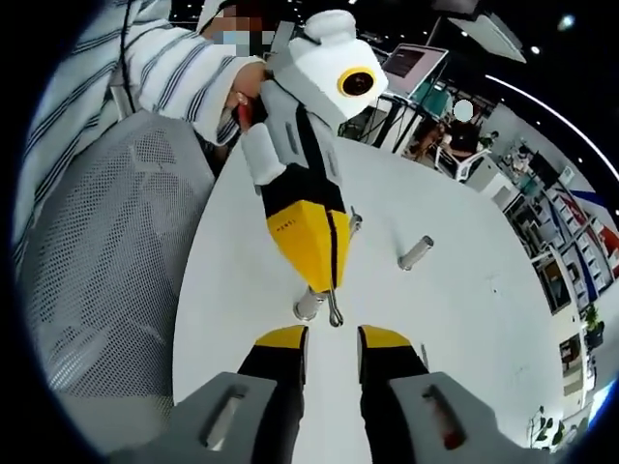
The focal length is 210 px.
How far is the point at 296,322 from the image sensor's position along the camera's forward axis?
0.669 ft

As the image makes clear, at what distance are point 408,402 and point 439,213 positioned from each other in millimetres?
497

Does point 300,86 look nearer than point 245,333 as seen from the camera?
Yes

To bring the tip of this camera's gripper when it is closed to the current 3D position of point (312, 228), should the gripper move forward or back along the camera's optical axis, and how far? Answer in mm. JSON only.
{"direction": "back", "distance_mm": 29}

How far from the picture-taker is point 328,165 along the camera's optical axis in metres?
0.139

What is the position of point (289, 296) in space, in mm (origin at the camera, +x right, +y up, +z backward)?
(-37, -67, -220)

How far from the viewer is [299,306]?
20.2 cm

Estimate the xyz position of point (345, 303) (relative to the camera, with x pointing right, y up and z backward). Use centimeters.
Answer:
(2.7, -7.9, -23.5)

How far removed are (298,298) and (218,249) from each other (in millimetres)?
114

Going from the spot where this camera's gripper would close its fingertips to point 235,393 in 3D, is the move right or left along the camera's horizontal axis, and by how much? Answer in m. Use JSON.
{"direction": "left", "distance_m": 0.032}

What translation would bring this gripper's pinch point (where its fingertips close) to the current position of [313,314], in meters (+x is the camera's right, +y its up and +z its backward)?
(-0.013, -0.019, -0.076)

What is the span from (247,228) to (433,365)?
12.38 inches

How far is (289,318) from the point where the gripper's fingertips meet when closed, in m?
0.092

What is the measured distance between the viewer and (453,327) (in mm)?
252

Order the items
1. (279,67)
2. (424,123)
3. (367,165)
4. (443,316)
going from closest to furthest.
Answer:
(279,67)
(443,316)
(367,165)
(424,123)

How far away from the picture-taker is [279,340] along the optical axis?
3.46 inches

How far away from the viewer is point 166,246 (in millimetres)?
211

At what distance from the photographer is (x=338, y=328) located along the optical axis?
0.697 feet

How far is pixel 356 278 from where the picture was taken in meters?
0.261

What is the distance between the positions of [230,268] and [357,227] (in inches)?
6.16

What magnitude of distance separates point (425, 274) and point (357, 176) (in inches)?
9.57

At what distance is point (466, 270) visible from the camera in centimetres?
34.9

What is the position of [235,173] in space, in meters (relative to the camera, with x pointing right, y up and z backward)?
(-0.151, 0.109, -0.319)

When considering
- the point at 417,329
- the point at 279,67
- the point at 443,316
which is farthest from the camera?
the point at 443,316

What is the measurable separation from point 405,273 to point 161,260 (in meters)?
0.346

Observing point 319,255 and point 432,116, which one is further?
point 432,116
